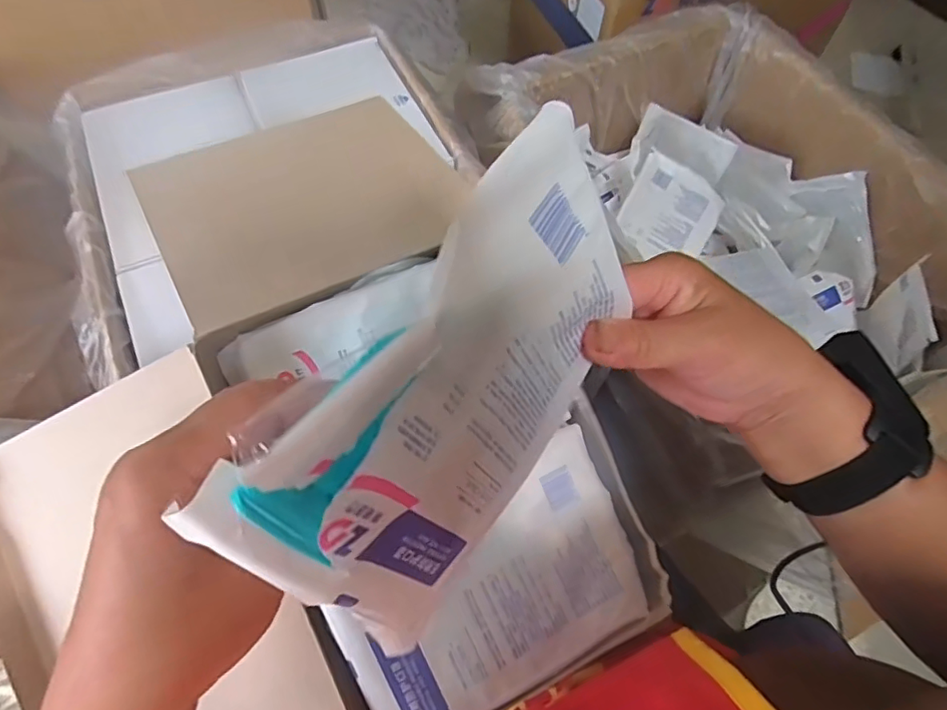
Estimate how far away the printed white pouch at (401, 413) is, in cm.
20.4
